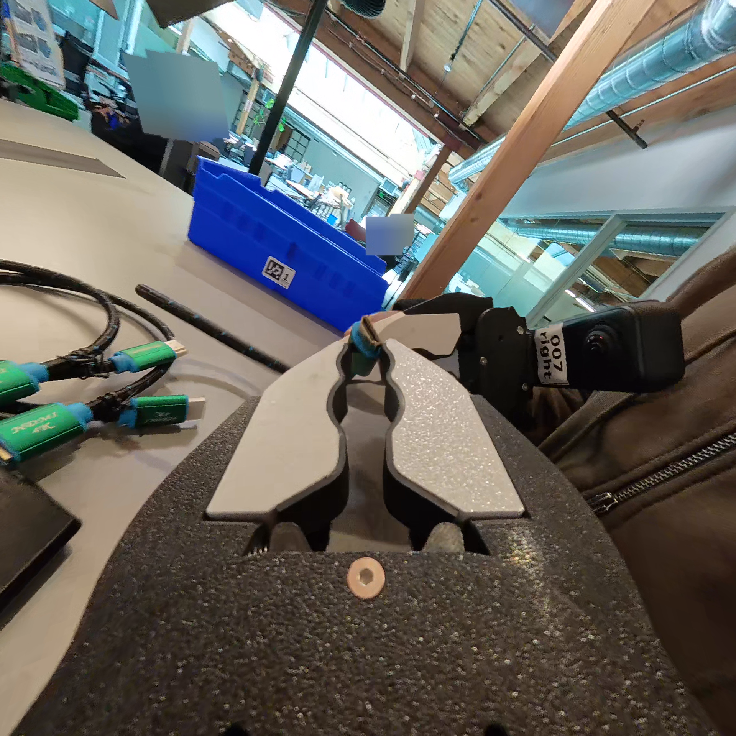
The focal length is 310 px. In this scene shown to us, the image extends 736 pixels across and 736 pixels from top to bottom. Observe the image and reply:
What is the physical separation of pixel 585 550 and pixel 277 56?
685.6 cm

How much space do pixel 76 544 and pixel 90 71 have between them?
6.408 metres

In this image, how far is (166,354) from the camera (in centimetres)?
19.8

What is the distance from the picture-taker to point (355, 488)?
234mm

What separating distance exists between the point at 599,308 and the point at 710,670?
465.5 cm

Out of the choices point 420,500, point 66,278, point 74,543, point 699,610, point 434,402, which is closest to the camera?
point 420,500

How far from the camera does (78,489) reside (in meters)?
0.138

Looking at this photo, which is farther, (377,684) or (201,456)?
(201,456)

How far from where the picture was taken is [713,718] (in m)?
0.130

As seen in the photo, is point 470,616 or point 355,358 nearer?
point 470,616

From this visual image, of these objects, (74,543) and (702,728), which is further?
(74,543)

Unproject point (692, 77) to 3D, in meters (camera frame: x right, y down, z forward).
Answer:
(2.472, -2.213, 2.350)

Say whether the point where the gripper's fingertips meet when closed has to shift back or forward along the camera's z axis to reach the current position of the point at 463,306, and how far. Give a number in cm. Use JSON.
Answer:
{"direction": "forward", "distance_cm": 5.9}

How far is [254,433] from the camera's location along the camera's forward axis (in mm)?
81

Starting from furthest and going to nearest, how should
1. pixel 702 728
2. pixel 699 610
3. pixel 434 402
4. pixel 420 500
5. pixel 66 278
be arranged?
pixel 66 278 → pixel 699 610 → pixel 434 402 → pixel 420 500 → pixel 702 728

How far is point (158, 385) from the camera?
0.681 ft

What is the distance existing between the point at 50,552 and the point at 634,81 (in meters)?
2.822

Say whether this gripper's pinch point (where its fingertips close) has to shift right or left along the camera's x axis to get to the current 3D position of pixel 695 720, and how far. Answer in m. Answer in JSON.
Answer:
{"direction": "right", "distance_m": 0.043}

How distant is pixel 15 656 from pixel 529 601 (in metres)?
0.153

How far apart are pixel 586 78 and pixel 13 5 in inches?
114.61

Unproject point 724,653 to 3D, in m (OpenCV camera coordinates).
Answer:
(0.157, 0.125, 0.136)

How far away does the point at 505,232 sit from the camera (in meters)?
4.911

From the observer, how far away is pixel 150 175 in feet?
1.832

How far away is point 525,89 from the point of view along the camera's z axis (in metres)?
3.688

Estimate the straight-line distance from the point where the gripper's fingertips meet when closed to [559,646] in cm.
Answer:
11.6

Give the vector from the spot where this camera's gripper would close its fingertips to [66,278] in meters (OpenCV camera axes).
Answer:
(-0.208, -0.052, 0.070)

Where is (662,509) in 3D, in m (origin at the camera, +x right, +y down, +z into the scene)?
(0.167, 0.080, 0.175)
